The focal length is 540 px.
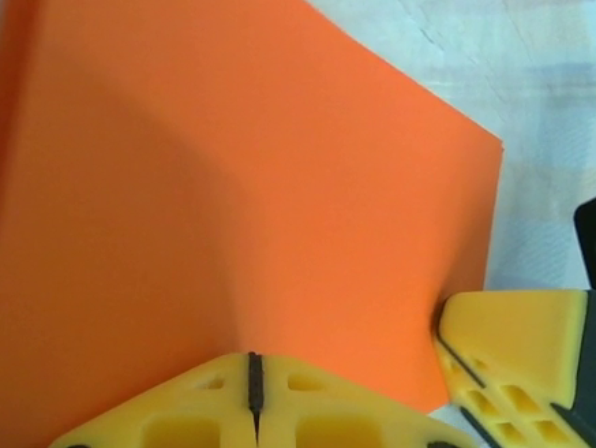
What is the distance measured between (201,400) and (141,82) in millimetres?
45

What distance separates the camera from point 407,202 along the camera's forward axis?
0.488ft

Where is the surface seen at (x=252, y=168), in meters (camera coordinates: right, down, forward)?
(-0.008, -0.010, 0.095)

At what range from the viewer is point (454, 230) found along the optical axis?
7.09 inches

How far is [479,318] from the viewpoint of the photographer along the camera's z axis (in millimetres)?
168

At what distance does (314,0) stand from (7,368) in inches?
3.27

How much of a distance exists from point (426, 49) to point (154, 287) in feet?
0.343

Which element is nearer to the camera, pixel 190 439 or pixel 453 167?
pixel 190 439

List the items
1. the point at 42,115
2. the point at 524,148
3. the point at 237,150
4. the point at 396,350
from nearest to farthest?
the point at 42,115 → the point at 237,150 → the point at 396,350 → the point at 524,148

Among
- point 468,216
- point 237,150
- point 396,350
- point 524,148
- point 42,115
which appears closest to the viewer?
point 42,115

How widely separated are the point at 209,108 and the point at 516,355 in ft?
0.389

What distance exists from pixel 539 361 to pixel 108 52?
5.46 inches

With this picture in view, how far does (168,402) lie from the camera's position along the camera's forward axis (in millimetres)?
74

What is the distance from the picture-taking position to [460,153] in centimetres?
17.5

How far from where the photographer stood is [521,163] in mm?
236

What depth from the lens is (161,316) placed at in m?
0.083

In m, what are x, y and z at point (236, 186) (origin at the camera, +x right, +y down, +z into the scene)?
(-0.011, -0.007, 0.092)

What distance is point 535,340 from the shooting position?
0.158 m

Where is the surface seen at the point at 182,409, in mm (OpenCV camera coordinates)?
(-16, 25, 73)

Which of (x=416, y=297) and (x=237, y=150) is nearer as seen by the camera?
(x=237, y=150)

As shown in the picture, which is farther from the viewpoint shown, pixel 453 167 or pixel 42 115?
pixel 453 167

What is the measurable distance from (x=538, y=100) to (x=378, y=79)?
15.2 cm

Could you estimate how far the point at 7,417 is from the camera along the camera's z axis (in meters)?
0.064
